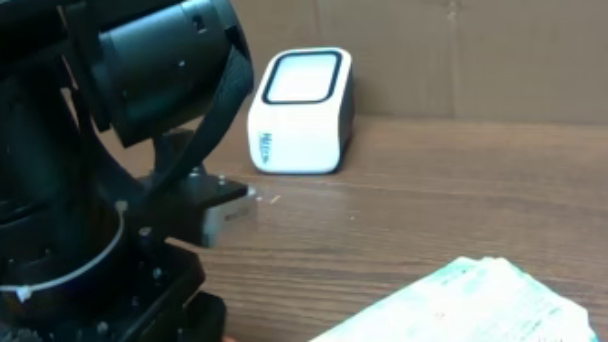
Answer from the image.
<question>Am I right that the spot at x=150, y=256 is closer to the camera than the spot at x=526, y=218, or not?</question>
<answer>yes</answer>
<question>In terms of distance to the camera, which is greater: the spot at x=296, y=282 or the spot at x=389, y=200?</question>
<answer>the spot at x=389, y=200</answer>
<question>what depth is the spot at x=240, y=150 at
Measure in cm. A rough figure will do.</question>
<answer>63 cm</answer>
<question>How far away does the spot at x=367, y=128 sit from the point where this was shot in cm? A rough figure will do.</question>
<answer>64 cm</answer>
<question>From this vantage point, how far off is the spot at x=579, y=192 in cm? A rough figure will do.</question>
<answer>47 cm</answer>
